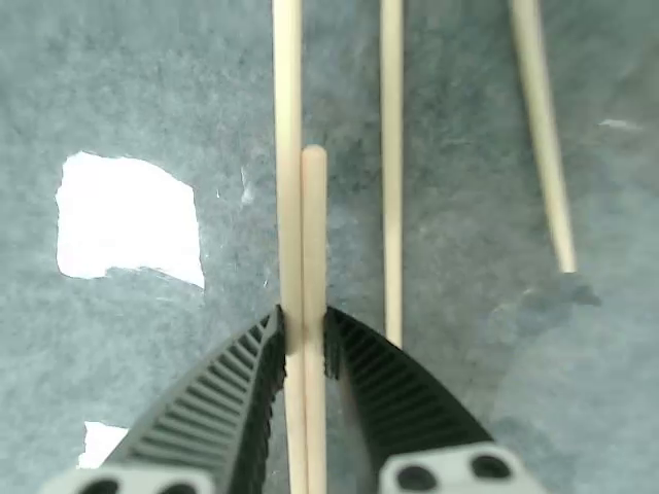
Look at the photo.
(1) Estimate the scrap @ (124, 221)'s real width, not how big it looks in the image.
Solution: 46 mm
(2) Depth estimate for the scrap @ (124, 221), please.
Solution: 159 mm
